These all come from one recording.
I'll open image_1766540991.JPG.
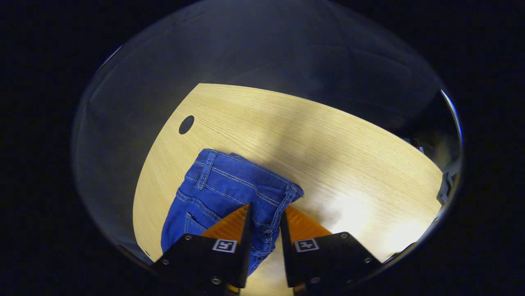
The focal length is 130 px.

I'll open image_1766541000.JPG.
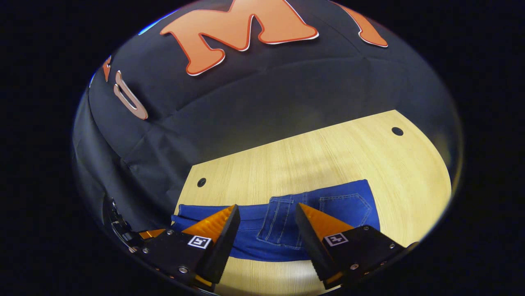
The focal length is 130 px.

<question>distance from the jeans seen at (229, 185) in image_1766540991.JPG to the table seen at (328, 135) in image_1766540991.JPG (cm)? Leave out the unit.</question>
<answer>15.0</answer>
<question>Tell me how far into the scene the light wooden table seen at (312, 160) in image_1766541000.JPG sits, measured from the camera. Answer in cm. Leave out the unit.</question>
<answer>41.6</answer>
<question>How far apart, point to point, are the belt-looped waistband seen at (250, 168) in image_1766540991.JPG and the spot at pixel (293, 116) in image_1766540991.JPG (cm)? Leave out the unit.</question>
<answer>11.1</answer>
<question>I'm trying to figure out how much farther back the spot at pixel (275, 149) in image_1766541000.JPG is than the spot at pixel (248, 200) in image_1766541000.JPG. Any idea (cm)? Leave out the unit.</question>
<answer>12.0</answer>
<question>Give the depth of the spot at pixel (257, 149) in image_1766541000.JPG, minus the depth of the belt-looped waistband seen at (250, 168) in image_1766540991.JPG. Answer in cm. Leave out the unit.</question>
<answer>40.3</answer>
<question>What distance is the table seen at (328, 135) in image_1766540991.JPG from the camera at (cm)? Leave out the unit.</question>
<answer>16.3</answer>
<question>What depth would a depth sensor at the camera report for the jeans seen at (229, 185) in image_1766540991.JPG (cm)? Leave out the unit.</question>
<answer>15.7</answer>
